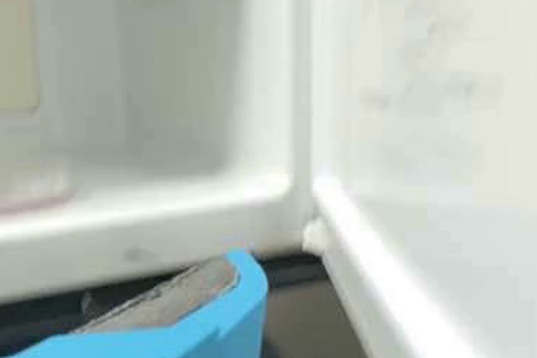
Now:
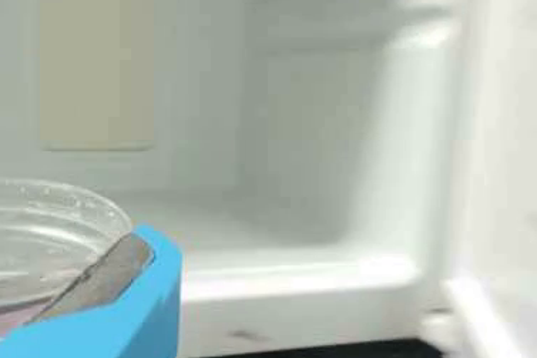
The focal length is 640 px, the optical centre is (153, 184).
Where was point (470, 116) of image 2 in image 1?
[320, 33]
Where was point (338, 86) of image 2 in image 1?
[207, 25]
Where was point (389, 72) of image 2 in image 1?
[249, 3]
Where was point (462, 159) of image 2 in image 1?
[317, 74]
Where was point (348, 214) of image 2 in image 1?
[227, 144]
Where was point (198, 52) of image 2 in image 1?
[75, 8]
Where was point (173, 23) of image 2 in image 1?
out of view
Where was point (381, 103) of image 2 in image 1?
[245, 34]
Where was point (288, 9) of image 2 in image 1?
out of view
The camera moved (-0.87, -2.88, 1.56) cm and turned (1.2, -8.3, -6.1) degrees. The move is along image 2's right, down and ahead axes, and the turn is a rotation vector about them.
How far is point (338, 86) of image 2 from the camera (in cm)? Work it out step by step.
In image 1: (207, 25)
Lens distortion: small
Corrected for the turn = (207, 25) rotated by (-1.2, 8.3, 6.1) degrees = (318, 47)
Shift in y = 47 - 86 = -39 px
Pixels from centre = 47 - 184 = -137 px
Depth = (focal length × move down - pixels from centre × move ahead) / shift = (640 × (-2.88) - (-137) × 1.56) / (-39) = (-1843.2 - (-213.72)) / (-39) = -1629.48 / (-39) = 41.8 cm
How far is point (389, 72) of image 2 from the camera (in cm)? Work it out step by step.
In image 1: (249, 3)
Lens distortion: small
Corrected for the turn = (249, 3) rotated by (-1.2, 8.3, 6.1) degrees = (364, 28)
Shift in y = 28 - 72 = -44 px
Pixels from centre = 28 - 184 = -156 px
Depth = (focal length × move down - pixels from centre × move ahead) / shift = (640 × (-2.88) - (-156) × 1.56) / (-44) = (-1843.2 - (-243.36)) / (-44) = -1599.84 / (-44) = 36.4 cm
